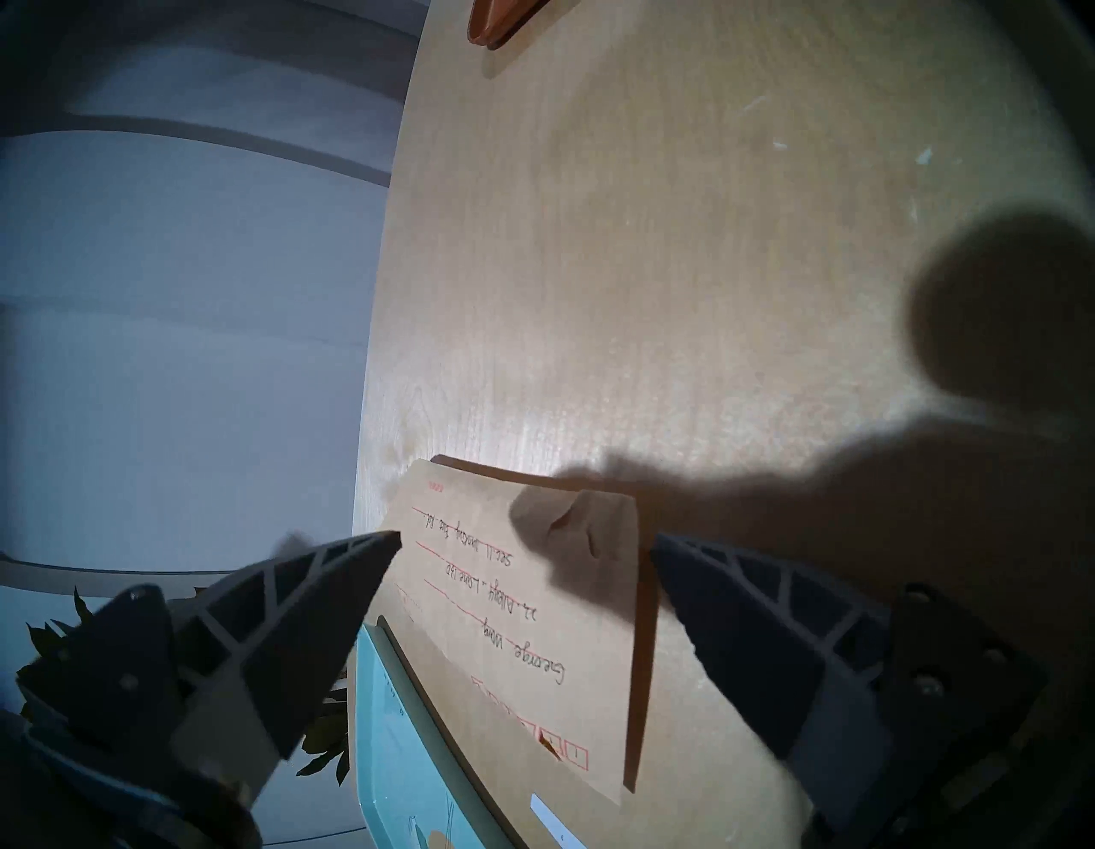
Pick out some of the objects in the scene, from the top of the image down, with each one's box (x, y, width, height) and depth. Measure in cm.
light blue tray: [354, 626, 158, 223]; 26.2 cm
green leafy plant: [296, 689, 53, 96]; 91.6 cm

